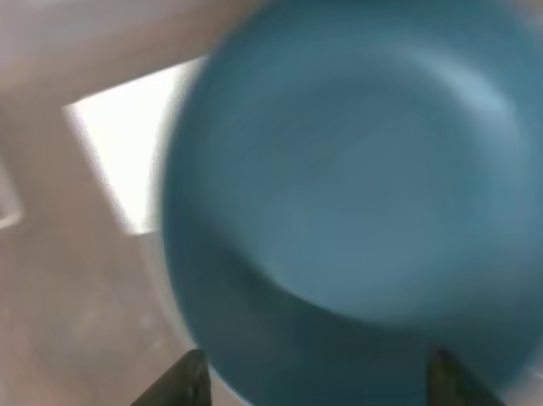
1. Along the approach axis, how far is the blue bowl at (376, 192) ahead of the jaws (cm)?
16.8 centimeters
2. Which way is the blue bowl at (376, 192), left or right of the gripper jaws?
right
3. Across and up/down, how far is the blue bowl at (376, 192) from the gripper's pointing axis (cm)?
3.5 centimeters right and 4.0 centimeters down
